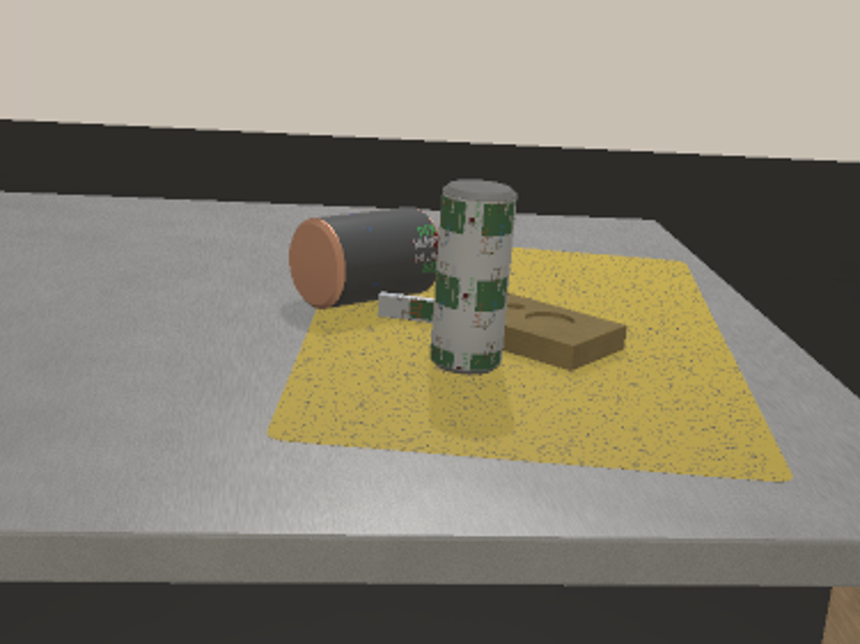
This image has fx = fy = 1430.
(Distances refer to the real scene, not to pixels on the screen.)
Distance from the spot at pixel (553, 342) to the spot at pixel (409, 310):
14.0 centimeters
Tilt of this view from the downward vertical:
73°
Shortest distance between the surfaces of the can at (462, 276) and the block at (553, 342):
2.3 centimeters
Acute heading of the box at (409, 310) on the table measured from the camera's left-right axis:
11°
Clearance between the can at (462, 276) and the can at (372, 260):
10.4 centimeters
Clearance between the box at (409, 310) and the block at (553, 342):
1.8 centimeters
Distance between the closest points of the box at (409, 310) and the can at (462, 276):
7.1 centimeters
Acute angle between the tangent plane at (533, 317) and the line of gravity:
86°
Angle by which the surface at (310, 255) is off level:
90°
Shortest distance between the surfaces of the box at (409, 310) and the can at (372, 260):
0.6 centimeters
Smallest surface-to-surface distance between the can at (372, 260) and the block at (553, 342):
5.7 centimeters
